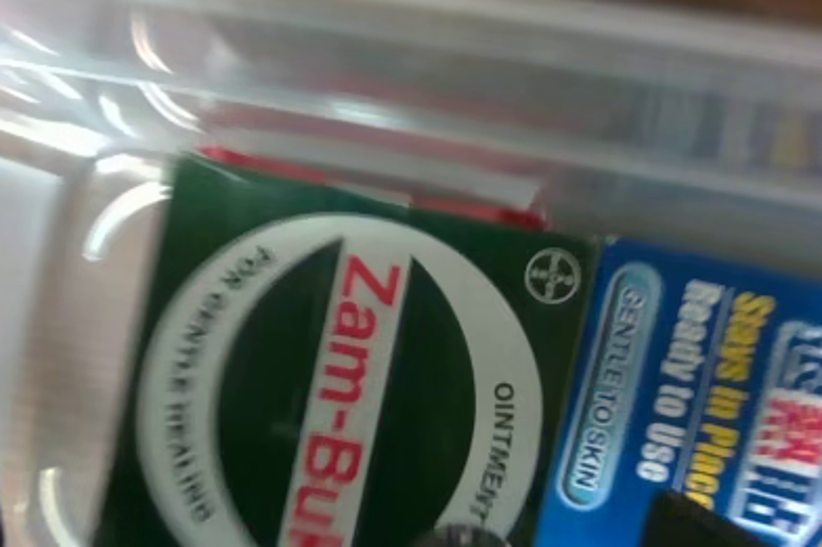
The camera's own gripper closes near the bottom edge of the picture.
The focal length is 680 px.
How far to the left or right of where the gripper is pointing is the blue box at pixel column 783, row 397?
80mm right
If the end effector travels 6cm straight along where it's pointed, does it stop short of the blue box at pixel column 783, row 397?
Nope
